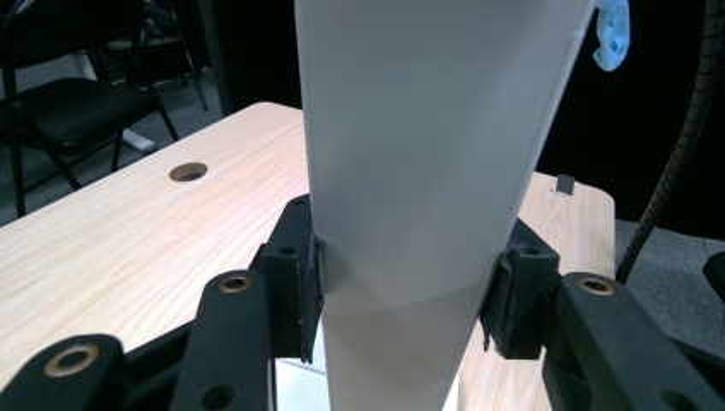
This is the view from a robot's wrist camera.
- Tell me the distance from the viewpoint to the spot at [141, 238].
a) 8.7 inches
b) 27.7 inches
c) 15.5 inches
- c
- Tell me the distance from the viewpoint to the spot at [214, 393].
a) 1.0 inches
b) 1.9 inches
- b
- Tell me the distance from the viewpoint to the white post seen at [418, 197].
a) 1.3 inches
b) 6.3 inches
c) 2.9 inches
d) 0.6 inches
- c
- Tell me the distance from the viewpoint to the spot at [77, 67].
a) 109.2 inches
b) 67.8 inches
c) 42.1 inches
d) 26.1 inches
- b
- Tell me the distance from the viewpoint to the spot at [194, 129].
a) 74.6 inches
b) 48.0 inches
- a
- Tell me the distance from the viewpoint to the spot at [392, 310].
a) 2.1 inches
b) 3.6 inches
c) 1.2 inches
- b
